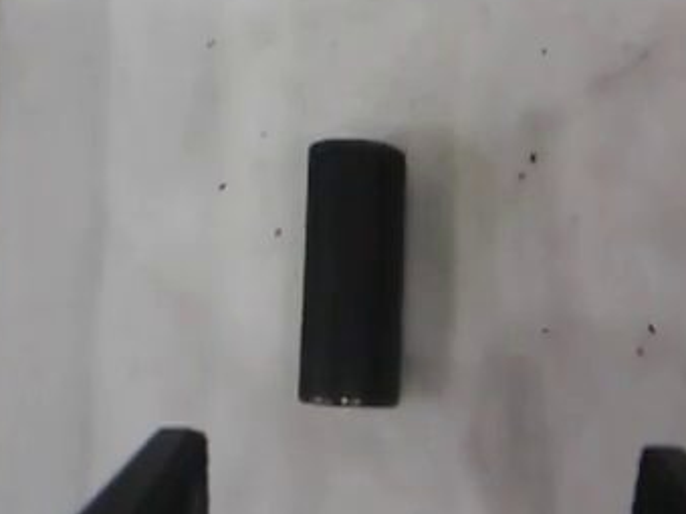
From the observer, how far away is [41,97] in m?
0.18

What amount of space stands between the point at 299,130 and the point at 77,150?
0.136ft

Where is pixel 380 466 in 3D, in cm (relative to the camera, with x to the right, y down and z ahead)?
(0.6, 3.4, 16.5)

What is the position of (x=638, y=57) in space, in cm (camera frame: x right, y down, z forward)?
(4.6, -3.1, 15.3)

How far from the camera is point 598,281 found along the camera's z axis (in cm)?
15.4

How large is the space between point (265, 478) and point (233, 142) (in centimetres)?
5.8

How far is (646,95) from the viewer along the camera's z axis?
15.3 cm

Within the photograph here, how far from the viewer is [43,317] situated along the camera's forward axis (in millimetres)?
183

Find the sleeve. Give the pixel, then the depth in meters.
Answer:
[352,273], 0.155 meters

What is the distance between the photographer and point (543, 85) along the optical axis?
0.515 feet

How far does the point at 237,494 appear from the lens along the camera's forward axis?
6.76 inches

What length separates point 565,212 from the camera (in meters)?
0.16

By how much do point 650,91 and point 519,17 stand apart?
0.079 feet

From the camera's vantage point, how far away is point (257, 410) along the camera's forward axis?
0.17 metres

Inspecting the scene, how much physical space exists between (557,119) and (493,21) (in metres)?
0.02
